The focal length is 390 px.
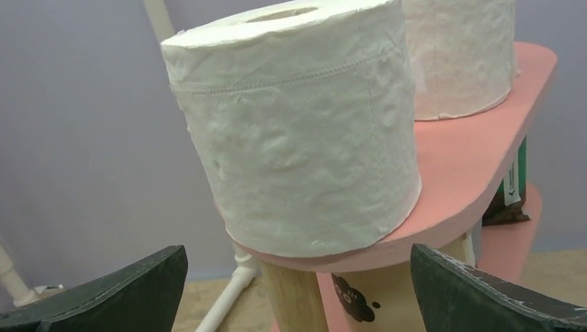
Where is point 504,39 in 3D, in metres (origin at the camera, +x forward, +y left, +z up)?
(0.260, -0.147, 0.088)

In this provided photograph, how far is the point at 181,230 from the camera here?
68.2cm

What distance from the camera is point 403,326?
25.8 cm

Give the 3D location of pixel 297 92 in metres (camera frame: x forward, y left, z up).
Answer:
(0.140, -0.001, 0.027)

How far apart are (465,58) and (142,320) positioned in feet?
0.806

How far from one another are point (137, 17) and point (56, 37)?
135mm

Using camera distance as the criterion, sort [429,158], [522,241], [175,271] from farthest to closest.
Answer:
1. [522,241]
2. [429,158]
3. [175,271]

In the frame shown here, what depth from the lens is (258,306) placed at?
0.635m

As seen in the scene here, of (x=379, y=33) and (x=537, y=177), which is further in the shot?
(x=537, y=177)

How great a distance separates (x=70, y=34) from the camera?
539 millimetres

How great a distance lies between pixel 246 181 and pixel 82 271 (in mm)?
750

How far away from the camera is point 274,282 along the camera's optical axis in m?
0.214

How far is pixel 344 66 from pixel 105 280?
0.102 meters

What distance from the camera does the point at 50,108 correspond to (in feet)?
1.973

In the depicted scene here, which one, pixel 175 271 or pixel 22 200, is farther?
pixel 22 200

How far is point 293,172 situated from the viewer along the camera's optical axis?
0.155 m

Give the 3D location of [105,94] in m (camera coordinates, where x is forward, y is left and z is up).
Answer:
(0.576, 0.282, 0.108)

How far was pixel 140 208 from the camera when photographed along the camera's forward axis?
0.671 metres

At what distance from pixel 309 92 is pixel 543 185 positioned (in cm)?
57.9

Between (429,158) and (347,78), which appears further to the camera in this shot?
(429,158)

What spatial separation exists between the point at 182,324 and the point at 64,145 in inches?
13.78

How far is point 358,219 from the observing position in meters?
0.168

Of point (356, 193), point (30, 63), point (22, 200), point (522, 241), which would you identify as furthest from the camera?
point (22, 200)
